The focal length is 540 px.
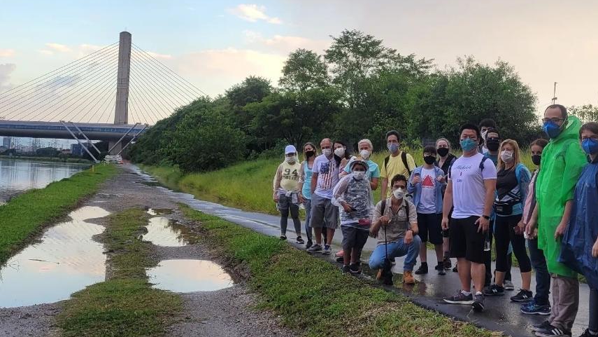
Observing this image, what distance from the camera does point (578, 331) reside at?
454 cm

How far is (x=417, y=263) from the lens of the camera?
7870 mm

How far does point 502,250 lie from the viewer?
5.76 m

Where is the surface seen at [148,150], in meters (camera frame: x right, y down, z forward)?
(-22.02, -2.67, 78.95)

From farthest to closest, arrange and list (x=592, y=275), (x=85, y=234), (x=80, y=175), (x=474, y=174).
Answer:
(x=80, y=175) > (x=85, y=234) > (x=474, y=174) > (x=592, y=275)

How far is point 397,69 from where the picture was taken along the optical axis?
45.0 metres

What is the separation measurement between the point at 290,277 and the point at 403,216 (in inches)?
71.2

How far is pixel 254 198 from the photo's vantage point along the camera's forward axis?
20826 millimetres

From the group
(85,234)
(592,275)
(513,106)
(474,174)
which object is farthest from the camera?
(513,106)

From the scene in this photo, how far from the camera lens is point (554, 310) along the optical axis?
172 inches

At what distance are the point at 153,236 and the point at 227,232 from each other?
186 centimetres

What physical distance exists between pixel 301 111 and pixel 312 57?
1187 cm

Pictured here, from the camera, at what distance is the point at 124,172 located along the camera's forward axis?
52.4 metres

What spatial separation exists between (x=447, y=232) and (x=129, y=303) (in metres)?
4.05

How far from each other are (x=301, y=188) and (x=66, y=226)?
7.77m

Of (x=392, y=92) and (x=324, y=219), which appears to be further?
(x=392, y=92)

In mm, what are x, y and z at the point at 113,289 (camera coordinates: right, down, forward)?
(-2447, 1589, 7120)

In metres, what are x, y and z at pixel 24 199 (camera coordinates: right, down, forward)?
(-9.54, 1.07, 18.78)

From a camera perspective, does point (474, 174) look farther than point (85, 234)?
No

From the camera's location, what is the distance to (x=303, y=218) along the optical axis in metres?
14.9

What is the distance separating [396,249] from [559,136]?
249 centimetres

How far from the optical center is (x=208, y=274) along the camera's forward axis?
27.9ft

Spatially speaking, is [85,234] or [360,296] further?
[85,234]
